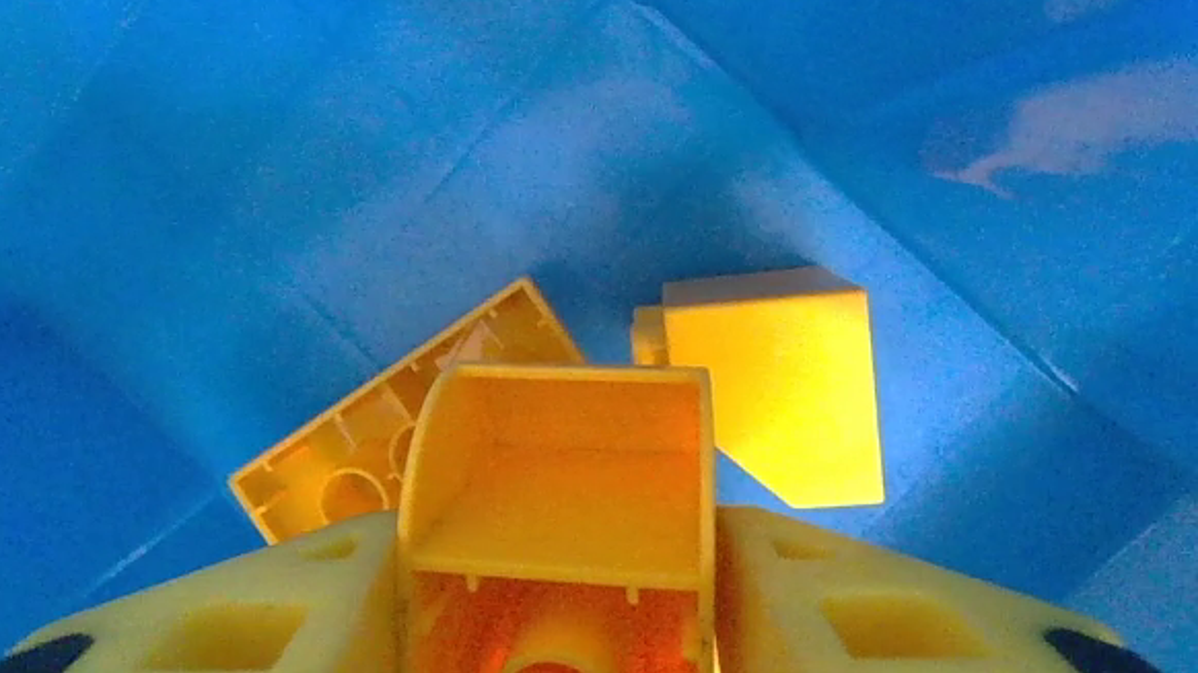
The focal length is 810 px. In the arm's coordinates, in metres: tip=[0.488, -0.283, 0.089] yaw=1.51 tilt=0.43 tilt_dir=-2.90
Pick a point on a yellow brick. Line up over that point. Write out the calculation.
Yellow brick: at (558, 468)
Where the gripper would land: (560, 554)
Error right in the image ≈ -0.002 m
Error up in the image ≈ 0.009 m
Image right, in the arm's axes = (cos(yaw), sin(yaw)) = (cos(1.51), sin(1.51)) = (0.061, 0.998)
Image up, in the arm's axes = (-sin(yaw), cos(yaw)) = (-0.998, 0.061)
Move = error right × image right + error up × image up = -0.002 × (0.061, 0.998) + 0.009 × (-0.998, 0.061) = (-0.009, -0.001) m
New position = tip + move = (0.488, -0.283) + (-0.009, -0.001) = (0.479, -0.284) m
Distance to move = √((-0.009)² + (-0.001)²) = 0.009 m
Lined up before moving (within 0.02 m)? 0.009 < 0.02, so yes
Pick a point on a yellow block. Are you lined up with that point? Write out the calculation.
Yellow block: at (777, 383)
Where the gripper would land: (560, 554)
Error right in the image ≈ 0.027 m
Error up in the image ≈ 0.015 m
Image right, in the arm's axes = (cos(yaw), sin(yaw)) = (cos(1.51), sin(1.51)) = (0.061, 0.998)
Image up, in the arm's axes = (-sin(yaw), cos(yaw)) = (-0.998, 0.061)
Move = error right × image right + error up × image up = 0.027 × (0.061, 0.998) + 0.015 × (-0.998, 0.061) = (-0.013, 0.028) m
New position = tip + move = (0.488, -0.283) + (-0.013, 0.028) = (0.475, -0.255) m
Distance to move = √((-0.013)² + 0.028²) = 0.031 m
Lined up (within 0.02 m)? 0.031 ≥ 0.02, so no
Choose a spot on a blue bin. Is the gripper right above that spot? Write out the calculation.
Blue bin: at (190, 64)
Where the gripper would land: (560, 554)
Error right in the image ≈ -0.081 m
Error up in the image ≈ 0.069 m
Image right, in the arm's axes = (cos(yaw), sin(yaw)) = (cos(1.51), sin(1.51)) = (0.061, 0.998)
Image up, in the arm's axes = (-sin(yaw), cos(yaw)) = (-0.998, 0.061)
Move = error right × image right + error up × image up = -0.081 × (0.061, 0.998) + 0.069 × (-0.998, 0.061) = (-0.074, -0.077) m
New position = tip + move = (0.488, -0.283) + (-0.074, -0.077) = (0.414, -0.360) m
Distance to move = √((-0.074)² + (-0.077)²) = 0.107 m
Lined up (within 0.02 m)? 0.107 ≥ 0.02, so no
